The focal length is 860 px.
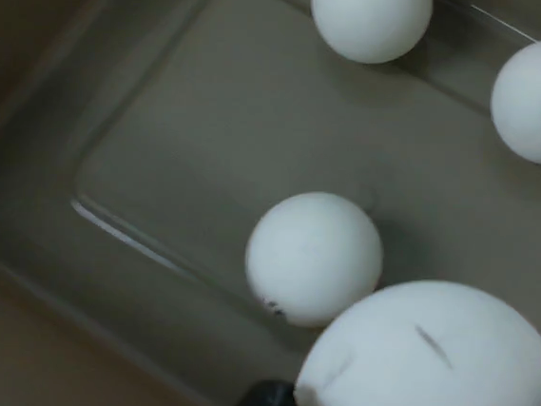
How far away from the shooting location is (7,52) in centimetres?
29.9

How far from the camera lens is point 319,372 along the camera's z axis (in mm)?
115

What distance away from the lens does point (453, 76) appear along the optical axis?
29.5 centimetres

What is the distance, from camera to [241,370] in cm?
26.8

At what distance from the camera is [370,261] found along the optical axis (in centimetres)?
24.4

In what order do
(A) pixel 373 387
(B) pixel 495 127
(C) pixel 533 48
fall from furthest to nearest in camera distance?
(B) pixel 495 127
(C) pixel 533 48
(A) pixel 373 387

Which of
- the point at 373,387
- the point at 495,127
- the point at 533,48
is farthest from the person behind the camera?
the point at 495,127

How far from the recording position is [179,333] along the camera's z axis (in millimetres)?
275

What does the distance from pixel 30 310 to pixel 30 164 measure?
0.178ft

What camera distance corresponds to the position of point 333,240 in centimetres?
24.1

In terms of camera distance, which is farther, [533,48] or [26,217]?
[26,217]

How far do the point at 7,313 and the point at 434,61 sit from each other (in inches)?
6.23

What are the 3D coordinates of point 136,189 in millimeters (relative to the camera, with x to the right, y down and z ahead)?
(-43, -4, 292)

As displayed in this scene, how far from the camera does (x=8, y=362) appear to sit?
215mm

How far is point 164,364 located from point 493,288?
0.105 m

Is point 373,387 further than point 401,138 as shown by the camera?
No

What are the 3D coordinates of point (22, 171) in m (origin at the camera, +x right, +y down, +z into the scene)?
(-0.080, -0.010, 0.299)

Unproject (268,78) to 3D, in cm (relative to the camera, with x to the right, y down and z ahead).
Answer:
(0.0, -4.3, 30.2)

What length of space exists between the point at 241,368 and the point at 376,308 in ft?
0.512

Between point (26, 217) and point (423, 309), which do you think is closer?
point (423, 309)

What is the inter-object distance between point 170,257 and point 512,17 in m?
0.145

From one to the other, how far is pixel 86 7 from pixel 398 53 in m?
0.111

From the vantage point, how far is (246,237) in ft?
0.927
